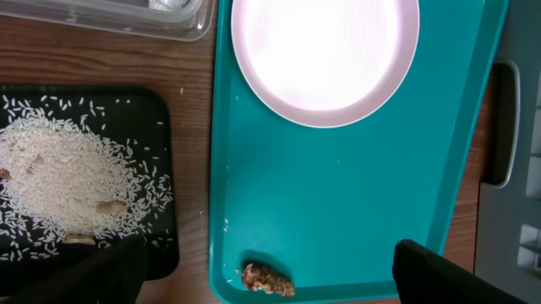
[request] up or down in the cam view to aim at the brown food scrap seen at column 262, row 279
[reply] down
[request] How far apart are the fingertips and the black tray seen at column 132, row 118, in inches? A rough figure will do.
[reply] 9
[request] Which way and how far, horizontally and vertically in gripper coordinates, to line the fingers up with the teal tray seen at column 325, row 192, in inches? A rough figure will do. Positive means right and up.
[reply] [3, -4]
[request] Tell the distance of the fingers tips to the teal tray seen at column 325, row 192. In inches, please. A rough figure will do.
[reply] 9
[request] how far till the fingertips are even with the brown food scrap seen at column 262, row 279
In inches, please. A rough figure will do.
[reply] 6
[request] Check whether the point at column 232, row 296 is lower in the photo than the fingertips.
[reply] yes
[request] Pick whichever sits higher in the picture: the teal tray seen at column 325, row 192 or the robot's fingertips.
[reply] the teal tray seen at column 325, row 192
